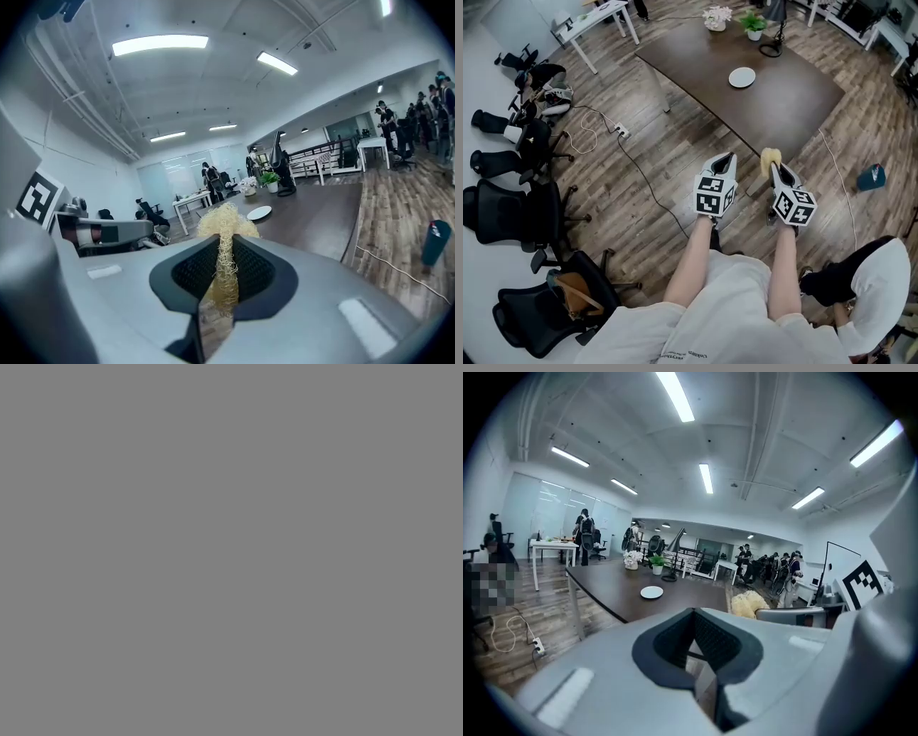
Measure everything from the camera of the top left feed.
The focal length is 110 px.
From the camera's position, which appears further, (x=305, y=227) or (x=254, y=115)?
(x=254, y=115)

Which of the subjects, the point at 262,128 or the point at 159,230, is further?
the point at 262,128

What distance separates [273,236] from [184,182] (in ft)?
15.305

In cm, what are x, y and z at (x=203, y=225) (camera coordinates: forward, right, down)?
(12.5, -2.7, 5.0)

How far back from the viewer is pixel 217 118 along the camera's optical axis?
462.7cm

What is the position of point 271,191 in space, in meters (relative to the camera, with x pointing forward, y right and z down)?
(1.017, 0.404, 0.088)

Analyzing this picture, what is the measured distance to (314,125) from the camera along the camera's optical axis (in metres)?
3.563

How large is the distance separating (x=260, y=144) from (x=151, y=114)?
4.836 meters

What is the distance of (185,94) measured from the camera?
2.844m

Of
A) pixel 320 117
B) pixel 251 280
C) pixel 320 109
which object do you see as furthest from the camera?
pixel 320 117

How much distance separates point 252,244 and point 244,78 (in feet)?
13.964

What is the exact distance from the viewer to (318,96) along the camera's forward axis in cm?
226.6

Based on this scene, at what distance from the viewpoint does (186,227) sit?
282.4 centimetres

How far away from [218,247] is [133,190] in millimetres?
5055

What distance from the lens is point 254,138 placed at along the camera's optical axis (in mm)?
5121

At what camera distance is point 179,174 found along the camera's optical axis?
4.589 m

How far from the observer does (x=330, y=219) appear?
34.9 centimetres

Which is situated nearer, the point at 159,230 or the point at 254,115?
the point at 159,230

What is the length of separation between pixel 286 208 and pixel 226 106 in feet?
15.352

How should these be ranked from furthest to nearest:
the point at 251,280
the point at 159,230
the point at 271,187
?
the point at 159,230, the point at 271,187, the point at 251,280

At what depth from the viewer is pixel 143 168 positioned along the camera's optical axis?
4.063 m

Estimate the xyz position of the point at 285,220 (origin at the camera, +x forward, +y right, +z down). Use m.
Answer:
(0.495, 0.275, 0.182)

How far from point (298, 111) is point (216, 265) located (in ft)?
14.510
